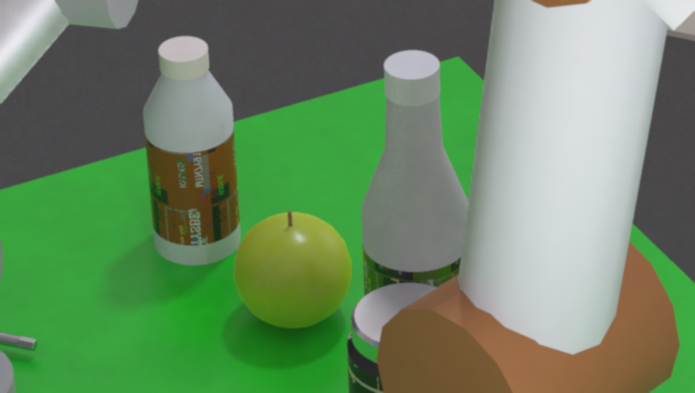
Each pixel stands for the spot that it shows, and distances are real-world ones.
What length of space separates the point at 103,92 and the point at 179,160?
1.81m

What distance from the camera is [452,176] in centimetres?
157.4

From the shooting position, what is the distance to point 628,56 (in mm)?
1272

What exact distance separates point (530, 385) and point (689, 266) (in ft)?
6.08

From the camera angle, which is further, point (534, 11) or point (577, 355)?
point (577, 355)

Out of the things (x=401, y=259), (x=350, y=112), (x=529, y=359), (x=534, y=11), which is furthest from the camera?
(x=350, y=112)

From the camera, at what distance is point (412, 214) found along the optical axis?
61.54 inches

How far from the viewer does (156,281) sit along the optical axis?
5.829 ft

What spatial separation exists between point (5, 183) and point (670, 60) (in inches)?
33.18

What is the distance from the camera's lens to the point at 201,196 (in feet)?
5.78

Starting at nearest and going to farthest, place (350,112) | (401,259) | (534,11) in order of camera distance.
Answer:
(534,11), (401,259), (350,112)

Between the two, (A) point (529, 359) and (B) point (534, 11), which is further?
(A) point (529, 359)

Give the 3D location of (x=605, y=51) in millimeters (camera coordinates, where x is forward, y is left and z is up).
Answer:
(1266, -114, 64)

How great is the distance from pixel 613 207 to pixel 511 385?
0.10 meters

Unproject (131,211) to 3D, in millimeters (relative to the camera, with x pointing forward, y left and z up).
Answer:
(1841, 139, -10)

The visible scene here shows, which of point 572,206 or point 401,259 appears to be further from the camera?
point 401,259

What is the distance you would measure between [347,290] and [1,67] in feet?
1.49

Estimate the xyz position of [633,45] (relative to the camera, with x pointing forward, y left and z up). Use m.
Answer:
(1.270, -0.127, 0.067)

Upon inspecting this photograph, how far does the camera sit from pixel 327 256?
169.8cm

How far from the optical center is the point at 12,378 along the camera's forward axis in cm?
164.8

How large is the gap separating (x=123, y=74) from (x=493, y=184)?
2.28 metres

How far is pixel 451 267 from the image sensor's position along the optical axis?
5.203 ft

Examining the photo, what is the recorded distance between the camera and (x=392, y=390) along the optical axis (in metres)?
1.44
